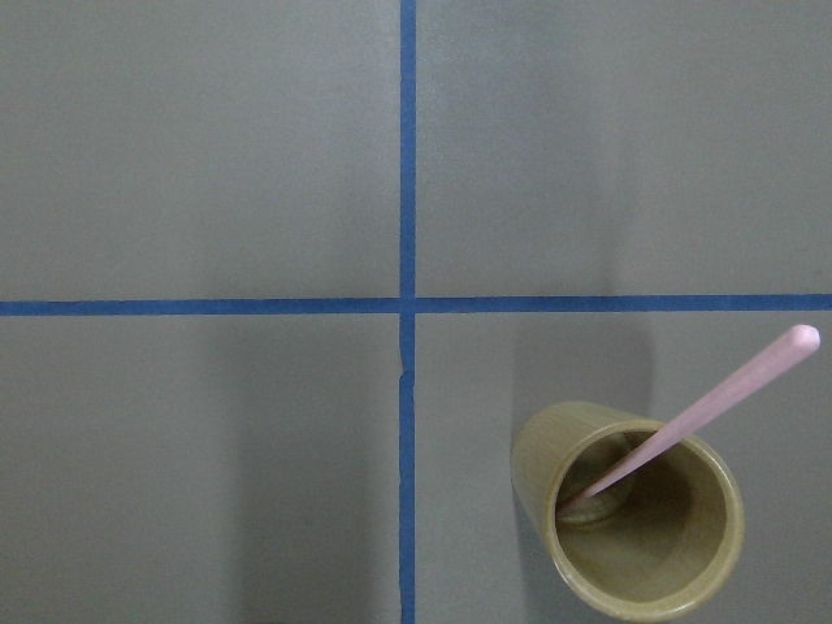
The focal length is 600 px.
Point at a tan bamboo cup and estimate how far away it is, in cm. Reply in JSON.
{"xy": [650, 579], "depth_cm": 27.2}
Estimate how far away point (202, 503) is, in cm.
38.8
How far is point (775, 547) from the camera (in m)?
0.370
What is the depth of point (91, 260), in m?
0.399
